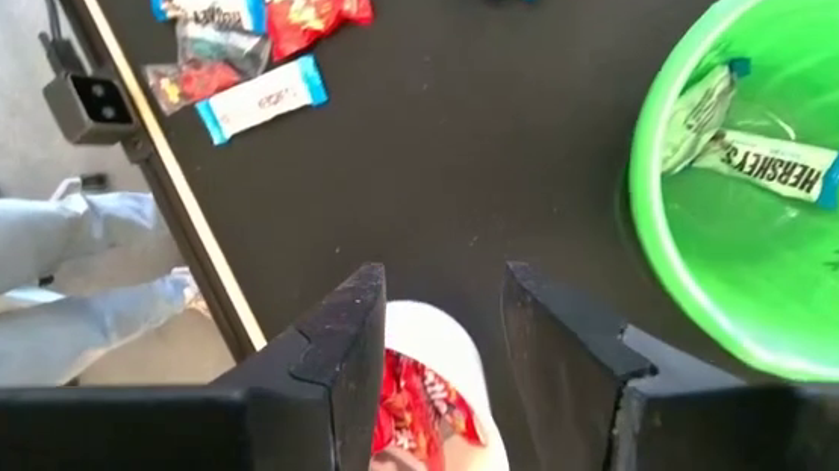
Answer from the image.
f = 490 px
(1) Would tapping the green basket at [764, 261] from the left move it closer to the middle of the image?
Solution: no
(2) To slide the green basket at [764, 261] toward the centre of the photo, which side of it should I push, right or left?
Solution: right
